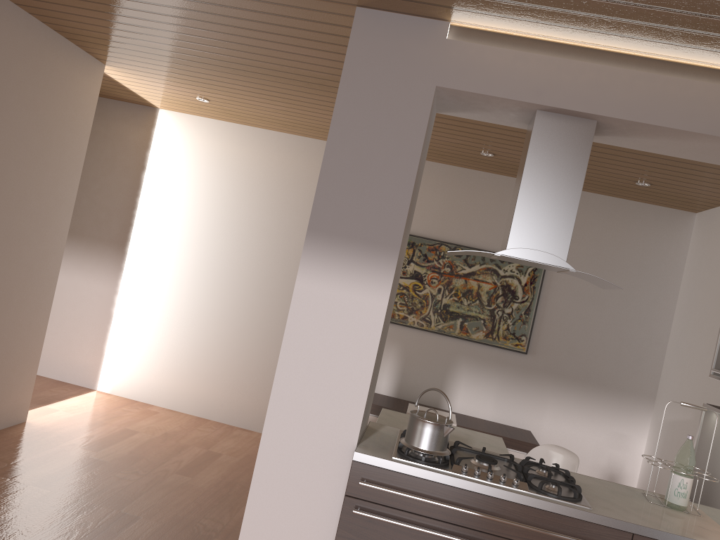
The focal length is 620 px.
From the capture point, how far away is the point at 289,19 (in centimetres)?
293

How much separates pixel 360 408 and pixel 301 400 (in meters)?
0.25

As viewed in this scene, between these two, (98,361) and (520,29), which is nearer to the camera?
(520,29)

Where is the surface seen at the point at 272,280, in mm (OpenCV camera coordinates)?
(-793, 92, 5651)

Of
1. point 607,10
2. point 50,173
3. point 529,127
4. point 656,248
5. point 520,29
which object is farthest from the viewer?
point 656,248

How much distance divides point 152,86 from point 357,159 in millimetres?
3039

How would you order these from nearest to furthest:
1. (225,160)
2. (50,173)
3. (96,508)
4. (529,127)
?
1. (529,127)
2. (96,508)
3. (50,173)
4. (225,160)

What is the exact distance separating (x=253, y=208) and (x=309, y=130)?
91 cm

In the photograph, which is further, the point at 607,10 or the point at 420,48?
the point at 420,48

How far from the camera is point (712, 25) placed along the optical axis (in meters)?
2.15

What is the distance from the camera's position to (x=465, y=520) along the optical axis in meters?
2.43

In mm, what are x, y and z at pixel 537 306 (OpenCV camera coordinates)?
(1519, 310, 5334)

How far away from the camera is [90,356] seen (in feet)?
19.2

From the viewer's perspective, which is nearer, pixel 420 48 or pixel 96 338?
pixel 420 48

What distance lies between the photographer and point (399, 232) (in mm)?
2576

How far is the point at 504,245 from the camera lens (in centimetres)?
269

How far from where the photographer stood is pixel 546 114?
102 inches

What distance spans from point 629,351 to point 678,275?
75cm

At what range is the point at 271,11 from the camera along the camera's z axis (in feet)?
9.48

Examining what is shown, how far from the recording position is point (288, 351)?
2619 millimetres

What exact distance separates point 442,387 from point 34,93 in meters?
3.81

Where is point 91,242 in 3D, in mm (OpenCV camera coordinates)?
(-2535, -255, 5878)

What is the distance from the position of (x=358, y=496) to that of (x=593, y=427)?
11.3 feet
